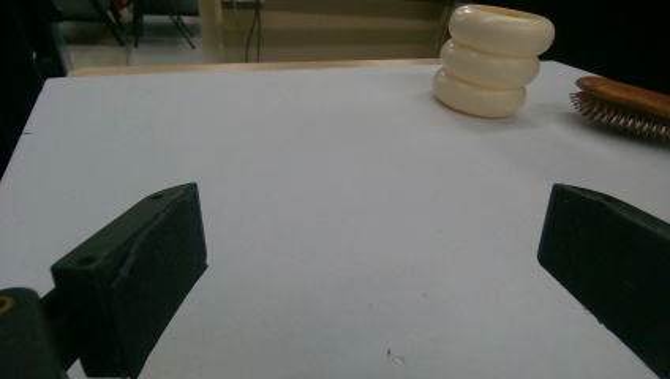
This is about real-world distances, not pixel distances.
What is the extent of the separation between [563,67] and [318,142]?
572 millimetres

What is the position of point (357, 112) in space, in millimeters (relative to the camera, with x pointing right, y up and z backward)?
(23, 78, -349)

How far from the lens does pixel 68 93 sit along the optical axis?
1.039ft

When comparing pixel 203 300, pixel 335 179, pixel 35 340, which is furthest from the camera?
pixel 335 179

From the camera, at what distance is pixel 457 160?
29.0 cm

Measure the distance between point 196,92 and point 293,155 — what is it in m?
0.16

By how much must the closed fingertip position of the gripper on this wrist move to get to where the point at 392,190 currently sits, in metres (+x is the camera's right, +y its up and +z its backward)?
(0.031, 0.002, -0.130)

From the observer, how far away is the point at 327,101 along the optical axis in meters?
0.37

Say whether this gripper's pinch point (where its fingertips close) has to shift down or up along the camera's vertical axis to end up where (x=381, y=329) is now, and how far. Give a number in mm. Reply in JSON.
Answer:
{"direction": "down", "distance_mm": 60}

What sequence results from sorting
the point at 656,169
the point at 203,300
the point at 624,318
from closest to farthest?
the point at 624,318 < the point at 203,300 < the point at 656,169

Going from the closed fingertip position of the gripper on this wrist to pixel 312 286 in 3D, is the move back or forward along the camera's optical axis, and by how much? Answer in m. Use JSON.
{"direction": "forward", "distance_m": 0.054}

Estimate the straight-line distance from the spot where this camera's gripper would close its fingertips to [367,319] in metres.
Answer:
0.07

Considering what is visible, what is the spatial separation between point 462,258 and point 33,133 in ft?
1.03

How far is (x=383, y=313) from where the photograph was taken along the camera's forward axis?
0.16 meters

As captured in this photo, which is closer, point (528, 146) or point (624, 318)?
point (624, 318)

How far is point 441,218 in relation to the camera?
8.69 inches

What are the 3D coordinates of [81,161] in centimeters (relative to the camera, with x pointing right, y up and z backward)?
(-17.1, 1.9, -23.0)

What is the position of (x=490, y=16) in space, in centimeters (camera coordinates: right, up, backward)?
(14.9, 16.6, -32.6)

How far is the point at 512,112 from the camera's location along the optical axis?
37.7cm

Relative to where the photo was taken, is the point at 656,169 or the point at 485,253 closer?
the point at 485,253

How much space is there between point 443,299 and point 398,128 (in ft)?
0.64

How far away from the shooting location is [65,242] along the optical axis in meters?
0.17

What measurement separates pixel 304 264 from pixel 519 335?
10.6 centimetres

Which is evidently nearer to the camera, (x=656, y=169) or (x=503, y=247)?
(x=503, y=247)

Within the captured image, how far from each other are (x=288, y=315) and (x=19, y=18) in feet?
4.19

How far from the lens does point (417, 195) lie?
240mm

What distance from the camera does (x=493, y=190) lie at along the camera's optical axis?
0.26 metres
